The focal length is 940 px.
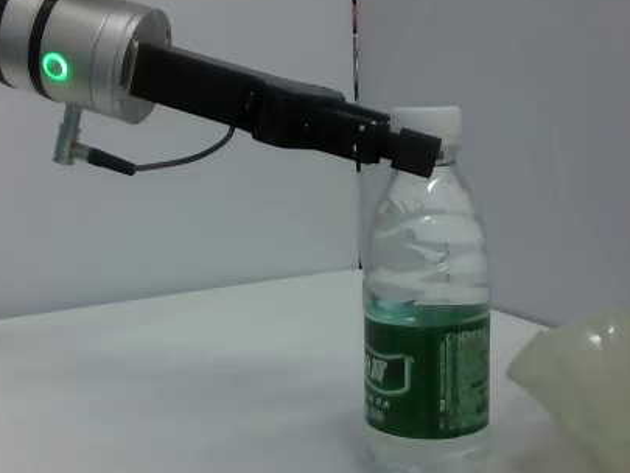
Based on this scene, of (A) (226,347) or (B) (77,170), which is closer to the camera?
(A) (226,347)

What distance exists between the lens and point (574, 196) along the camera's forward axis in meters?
0.68

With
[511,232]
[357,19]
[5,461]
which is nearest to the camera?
[5,461]

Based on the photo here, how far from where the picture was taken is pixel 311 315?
0.78 metres

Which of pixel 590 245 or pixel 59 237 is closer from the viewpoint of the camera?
pixel 590 245

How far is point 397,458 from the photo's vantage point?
0.44 meters

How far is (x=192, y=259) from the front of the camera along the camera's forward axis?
0.88m

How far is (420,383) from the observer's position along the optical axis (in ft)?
1.39

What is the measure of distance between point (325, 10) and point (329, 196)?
17.6 cm

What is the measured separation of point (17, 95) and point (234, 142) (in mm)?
196

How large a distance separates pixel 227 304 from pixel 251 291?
49mm

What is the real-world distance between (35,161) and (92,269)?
4.25 inches

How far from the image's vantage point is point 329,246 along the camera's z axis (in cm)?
93.5

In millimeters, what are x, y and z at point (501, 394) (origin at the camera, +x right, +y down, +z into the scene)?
(114, 97, 580)

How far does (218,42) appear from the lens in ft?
2.82

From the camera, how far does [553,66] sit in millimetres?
687

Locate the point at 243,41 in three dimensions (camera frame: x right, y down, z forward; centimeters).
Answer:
(-6.5, -17.8, 86.8)

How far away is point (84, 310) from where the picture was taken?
81.3 centimetres

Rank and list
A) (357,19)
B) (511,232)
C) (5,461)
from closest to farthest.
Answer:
(5,461) < (511,232) < (357,19)

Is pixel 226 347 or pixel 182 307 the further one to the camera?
pixel 182 307

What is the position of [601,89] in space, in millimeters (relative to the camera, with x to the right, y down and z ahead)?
(192, -98, 648)

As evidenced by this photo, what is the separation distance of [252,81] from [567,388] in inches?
8.60

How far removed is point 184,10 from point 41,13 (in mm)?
409
